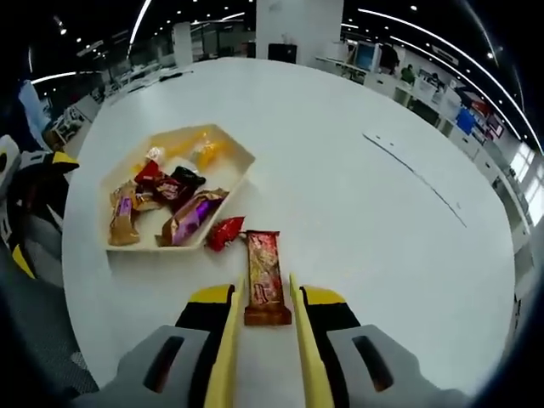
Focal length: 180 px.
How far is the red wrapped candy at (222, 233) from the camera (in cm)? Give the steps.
Real size ≈ 4.1 cm
Edge pixels: (209, 247), (240, 216)
Size in the image = √((240 - 209)² + (247 - 216)²) = 44 px
Depth = focal length × real size / size in the image = 180 × 4.1 / 44 = 16.8 cm
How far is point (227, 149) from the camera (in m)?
0.219
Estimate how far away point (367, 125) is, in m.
0.343
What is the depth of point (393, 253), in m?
0.160
